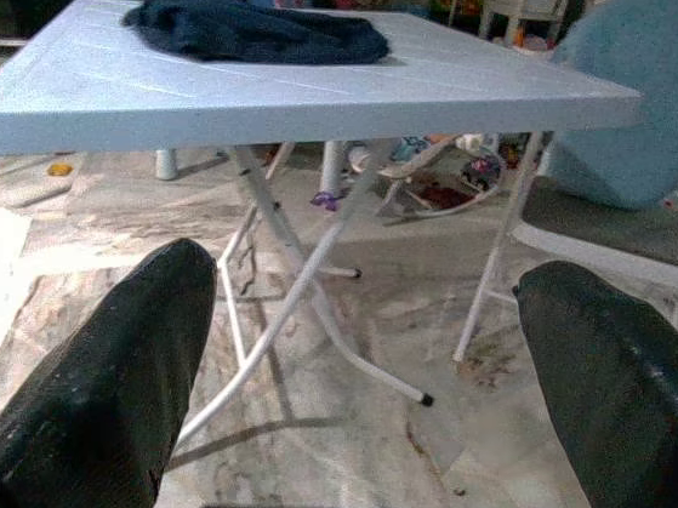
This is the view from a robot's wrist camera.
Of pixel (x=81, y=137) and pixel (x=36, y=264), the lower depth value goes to pixel (x=81, y=137).
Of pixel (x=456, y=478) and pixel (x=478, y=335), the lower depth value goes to pixel (x=456, y=478).
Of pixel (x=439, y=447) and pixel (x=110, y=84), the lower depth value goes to pixel (x=110, y=84).
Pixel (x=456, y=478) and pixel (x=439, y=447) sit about seven centimetres from each other.
